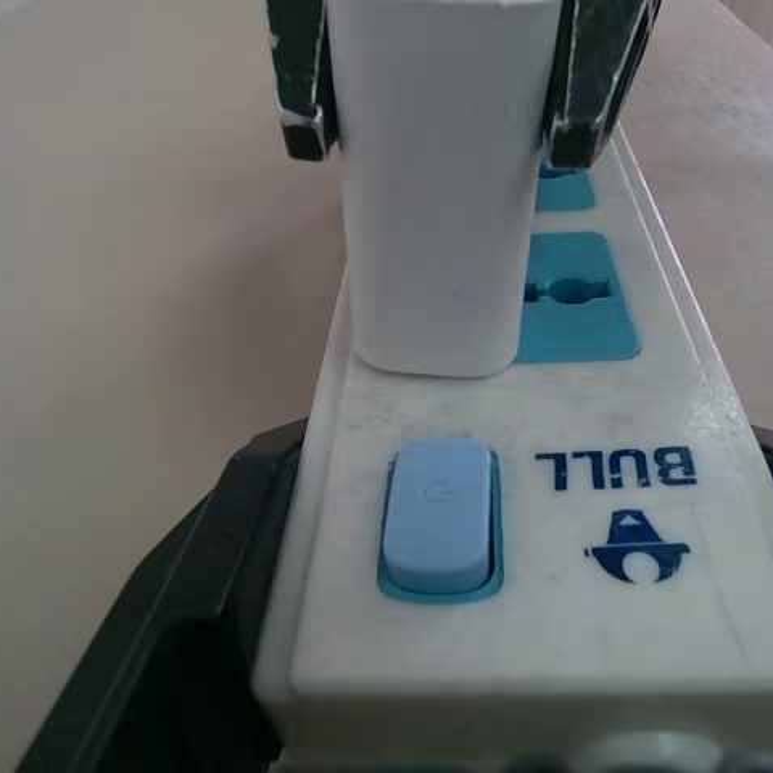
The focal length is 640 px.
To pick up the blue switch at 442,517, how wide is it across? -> 1.1 centimetres.
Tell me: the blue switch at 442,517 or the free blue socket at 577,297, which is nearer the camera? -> The blue switch.
